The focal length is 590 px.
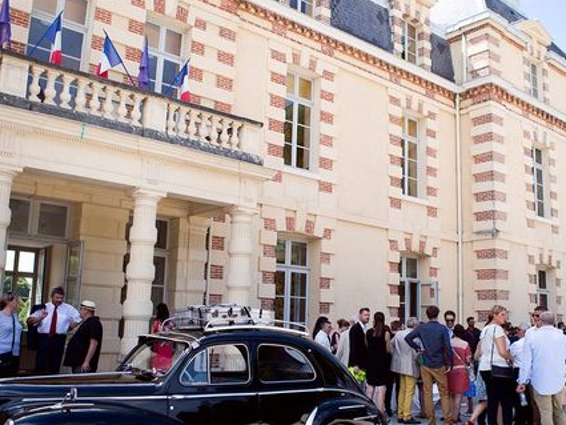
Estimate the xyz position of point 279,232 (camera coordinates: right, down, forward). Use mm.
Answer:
(-78, 449, 13367)

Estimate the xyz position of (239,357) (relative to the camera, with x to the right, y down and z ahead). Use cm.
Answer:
(-42, 140, 575)

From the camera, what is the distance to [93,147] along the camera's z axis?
913 centimetres

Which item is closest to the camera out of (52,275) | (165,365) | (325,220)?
(165,365)

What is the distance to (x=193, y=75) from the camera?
12233 mm

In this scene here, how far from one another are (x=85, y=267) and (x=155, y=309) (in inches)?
71.0

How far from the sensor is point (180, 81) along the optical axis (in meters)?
11.5

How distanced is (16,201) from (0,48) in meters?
3.03

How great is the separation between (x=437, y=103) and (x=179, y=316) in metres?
12.8

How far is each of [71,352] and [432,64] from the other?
13.2 m

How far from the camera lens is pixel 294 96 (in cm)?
1442

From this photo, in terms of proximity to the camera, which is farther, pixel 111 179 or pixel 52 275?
pixel 52 275

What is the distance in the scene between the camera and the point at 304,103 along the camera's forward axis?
14593mm

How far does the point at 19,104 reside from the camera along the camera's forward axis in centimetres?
853

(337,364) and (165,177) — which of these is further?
(165,177)

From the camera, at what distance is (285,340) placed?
6073 mm

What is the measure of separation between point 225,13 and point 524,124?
10626mm

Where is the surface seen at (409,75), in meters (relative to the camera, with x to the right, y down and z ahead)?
(3.60, -3.91, 16.64)

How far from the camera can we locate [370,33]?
16.2 metres

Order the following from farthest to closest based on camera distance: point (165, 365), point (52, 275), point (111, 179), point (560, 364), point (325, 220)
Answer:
point (325, 220) > point (52, 275) > point (111, 179) > point (560, 364) > point (165, 365)

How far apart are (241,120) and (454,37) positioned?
1053 centimetres

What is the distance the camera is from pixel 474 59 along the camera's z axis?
17.8 meters

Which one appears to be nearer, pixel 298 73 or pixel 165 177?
pixel 165 177
